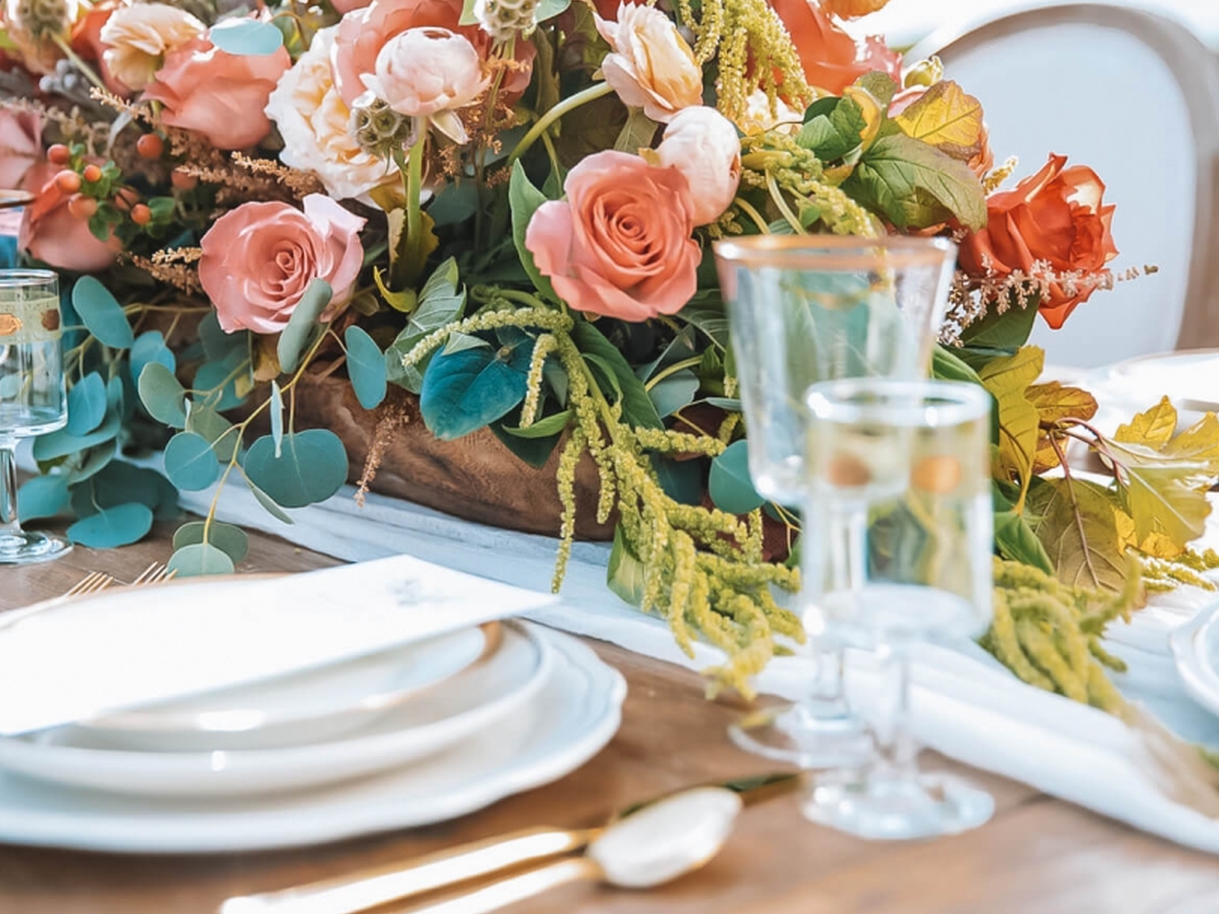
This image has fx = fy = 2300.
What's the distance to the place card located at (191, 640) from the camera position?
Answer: 892 mm.
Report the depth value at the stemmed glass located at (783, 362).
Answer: 847 mm.
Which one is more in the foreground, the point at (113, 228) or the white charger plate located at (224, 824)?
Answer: The white charger plate located at (224, 824).
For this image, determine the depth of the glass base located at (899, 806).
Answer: 813 mm.
